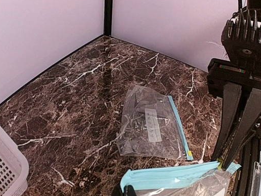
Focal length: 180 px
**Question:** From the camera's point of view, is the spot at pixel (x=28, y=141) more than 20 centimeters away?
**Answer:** Yes.

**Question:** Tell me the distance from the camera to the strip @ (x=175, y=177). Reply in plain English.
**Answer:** 11.7 centimeters, roughly.

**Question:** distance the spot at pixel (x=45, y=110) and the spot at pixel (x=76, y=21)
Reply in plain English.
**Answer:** They're about 41.7 centimeters apart.

